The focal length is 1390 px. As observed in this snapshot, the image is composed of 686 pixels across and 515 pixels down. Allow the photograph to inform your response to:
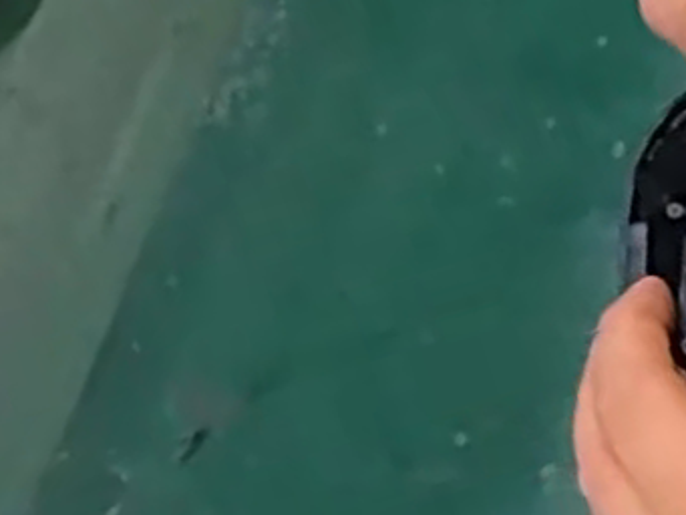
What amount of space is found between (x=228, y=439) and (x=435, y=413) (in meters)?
0.059

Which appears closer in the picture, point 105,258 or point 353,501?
point 353,501

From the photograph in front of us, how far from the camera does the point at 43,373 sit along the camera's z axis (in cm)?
42.3

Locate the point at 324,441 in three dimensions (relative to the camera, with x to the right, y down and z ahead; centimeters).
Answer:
(-0.4, 4.9, 37.9)

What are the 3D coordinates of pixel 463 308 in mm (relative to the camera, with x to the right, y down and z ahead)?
(33, 14, 378)

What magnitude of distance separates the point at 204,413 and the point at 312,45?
0.115m

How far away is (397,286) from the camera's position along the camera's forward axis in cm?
38.8

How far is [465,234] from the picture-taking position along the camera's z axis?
1.268 ft

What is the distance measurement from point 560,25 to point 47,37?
181mm

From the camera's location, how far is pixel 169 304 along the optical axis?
0.414m

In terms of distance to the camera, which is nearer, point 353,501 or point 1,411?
point 353,501

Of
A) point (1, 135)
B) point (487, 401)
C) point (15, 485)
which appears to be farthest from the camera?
point (1, 135)

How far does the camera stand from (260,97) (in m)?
0.426

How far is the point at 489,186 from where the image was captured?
0.389 m

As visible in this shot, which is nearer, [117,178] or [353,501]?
[353,501]

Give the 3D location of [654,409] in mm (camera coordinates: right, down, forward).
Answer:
(64, 31, 285)

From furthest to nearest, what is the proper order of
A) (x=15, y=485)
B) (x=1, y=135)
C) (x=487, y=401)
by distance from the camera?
(x=1, y=135)
(x=15, y=485)
(x=487, y=401)

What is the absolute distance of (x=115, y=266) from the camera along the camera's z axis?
16.77 inches

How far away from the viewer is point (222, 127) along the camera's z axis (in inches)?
16.83

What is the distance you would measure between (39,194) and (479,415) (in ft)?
0.552

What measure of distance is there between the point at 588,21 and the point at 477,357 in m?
0.104

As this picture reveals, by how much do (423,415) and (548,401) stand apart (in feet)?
0.111

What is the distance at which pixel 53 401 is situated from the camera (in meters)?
0.417
